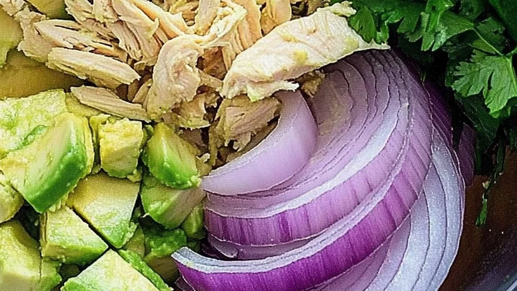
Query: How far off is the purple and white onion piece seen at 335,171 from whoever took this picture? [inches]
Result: 14.2 in
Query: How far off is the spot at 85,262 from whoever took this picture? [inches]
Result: 14.0 in
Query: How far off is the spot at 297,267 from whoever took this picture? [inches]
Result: 14.0 in
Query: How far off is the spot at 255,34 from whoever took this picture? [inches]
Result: 14.4 in
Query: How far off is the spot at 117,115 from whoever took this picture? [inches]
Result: 14.5 in
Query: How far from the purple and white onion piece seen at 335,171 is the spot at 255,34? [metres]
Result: 0.042 m
